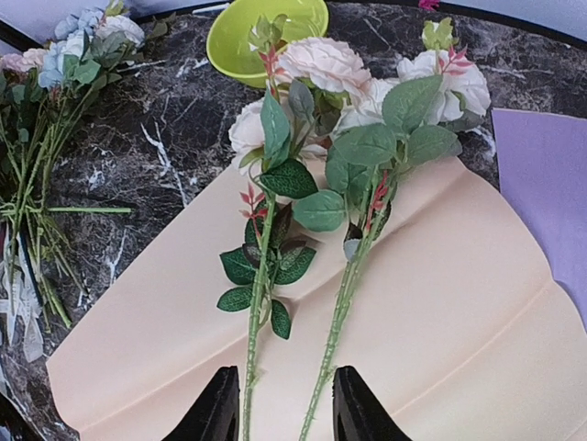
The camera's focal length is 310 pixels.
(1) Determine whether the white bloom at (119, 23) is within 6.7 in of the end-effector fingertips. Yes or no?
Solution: no
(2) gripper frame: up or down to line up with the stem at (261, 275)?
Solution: The gripper should go down.
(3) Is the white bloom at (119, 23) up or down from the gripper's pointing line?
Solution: Move up.
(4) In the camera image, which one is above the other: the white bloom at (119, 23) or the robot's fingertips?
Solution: In the camera image, the white bloom at (119, 23) is above the robot's fingertips.
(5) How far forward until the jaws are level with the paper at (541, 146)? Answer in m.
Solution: Looks like 0.146 m.
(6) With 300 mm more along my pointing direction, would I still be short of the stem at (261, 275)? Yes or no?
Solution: no
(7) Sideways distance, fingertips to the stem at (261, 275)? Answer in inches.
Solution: 0.7 in left, more or less.
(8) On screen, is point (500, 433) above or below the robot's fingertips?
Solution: Point (500, 433) appears below the robot's fingertips in the picture.
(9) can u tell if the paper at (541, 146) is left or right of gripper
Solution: It's right for the paper at (541, 146).
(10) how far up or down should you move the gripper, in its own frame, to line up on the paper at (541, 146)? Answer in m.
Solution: It's 0.058 m up in the gripper's frame.
